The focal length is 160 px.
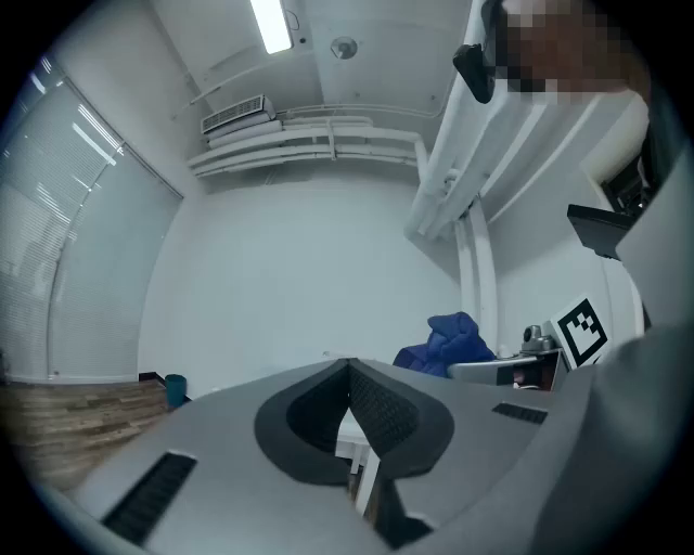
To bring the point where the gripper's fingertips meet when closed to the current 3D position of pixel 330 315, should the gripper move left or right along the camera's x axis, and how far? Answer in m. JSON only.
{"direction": "left", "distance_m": 0.131}

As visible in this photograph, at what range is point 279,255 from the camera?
1394 mm

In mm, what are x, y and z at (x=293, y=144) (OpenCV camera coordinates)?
(-549, -1382, 1370)

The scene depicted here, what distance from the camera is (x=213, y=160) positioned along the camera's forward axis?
1419 mm

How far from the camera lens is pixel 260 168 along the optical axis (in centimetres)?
183.9

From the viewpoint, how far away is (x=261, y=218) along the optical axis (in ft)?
5.080

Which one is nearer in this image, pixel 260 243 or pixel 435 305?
pixel 435 305

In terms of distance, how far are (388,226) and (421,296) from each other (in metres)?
0.673

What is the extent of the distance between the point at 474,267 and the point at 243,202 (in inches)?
91.60

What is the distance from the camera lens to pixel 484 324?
0.678 metres

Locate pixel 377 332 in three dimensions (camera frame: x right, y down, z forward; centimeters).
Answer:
(22.8, 39.5, 114.5)

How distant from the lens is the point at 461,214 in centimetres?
92.4

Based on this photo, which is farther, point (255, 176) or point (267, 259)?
point (255, 176)

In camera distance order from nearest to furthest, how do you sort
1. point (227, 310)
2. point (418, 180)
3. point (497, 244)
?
point (497, 244) → point (227, 310) → point (418, 180)

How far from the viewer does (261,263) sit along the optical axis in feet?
4.537

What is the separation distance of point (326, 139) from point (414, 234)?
1270mm

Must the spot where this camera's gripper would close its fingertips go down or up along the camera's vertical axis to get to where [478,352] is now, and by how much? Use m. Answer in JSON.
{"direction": "down", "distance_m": 0.034}

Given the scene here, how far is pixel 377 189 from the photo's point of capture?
1541 millimetres

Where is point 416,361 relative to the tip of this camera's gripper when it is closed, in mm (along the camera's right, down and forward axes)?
(88, 61, 89)

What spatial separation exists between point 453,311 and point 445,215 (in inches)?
28.93

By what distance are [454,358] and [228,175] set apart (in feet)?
10.055

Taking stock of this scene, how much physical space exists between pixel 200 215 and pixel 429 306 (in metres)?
2.892

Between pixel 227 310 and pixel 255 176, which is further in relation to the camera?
pixel 255 176

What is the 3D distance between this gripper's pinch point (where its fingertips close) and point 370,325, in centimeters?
110.6

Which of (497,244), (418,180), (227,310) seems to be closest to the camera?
(497,244)

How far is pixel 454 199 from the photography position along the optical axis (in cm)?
86.7

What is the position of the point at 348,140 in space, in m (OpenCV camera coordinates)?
(0.020, -1.327, 1.299)
